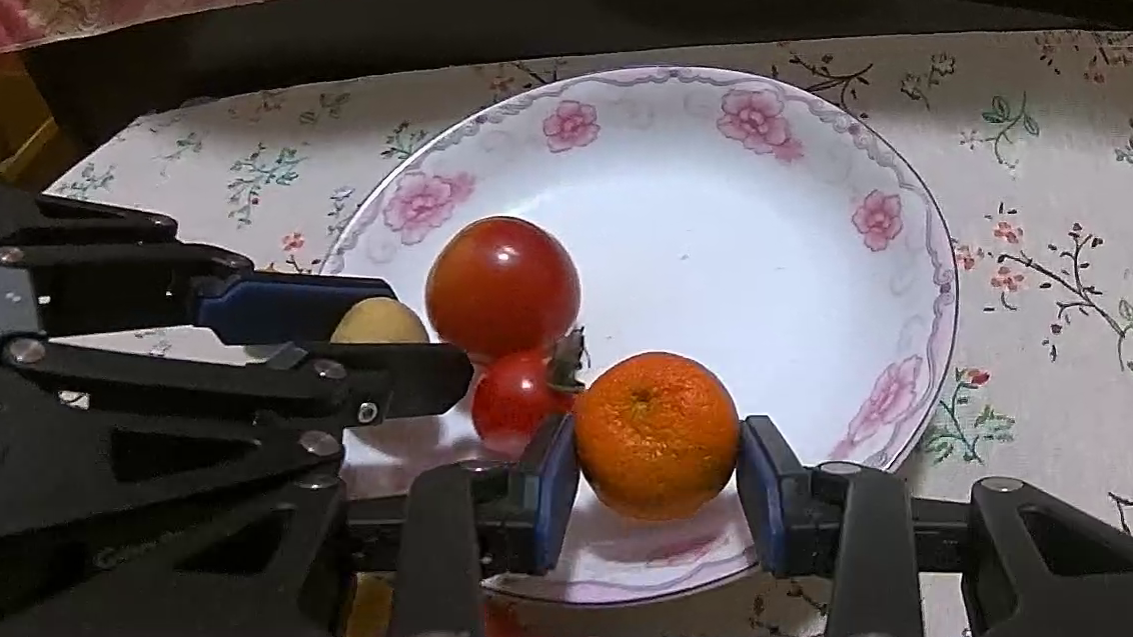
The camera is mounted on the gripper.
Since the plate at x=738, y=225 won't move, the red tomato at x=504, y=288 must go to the right in the image to meet it.
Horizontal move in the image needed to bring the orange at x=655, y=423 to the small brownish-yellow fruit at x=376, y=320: left.
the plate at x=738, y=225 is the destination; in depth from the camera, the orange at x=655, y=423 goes farther
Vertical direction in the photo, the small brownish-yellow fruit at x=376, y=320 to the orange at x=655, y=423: down.
